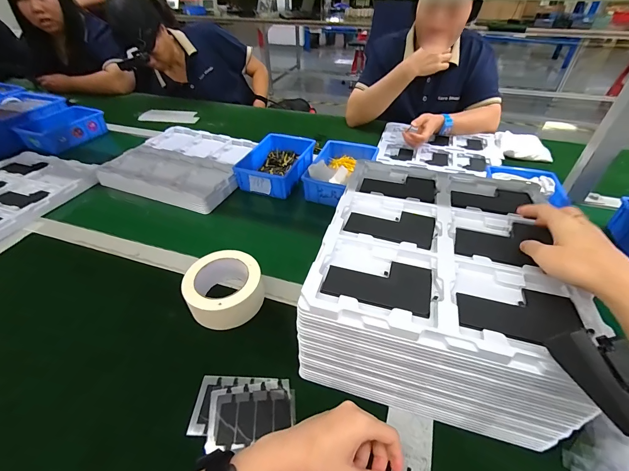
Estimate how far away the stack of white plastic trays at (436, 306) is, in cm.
41.4
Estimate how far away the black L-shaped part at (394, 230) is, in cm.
38.9
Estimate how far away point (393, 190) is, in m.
0.454
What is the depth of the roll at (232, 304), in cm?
45.7
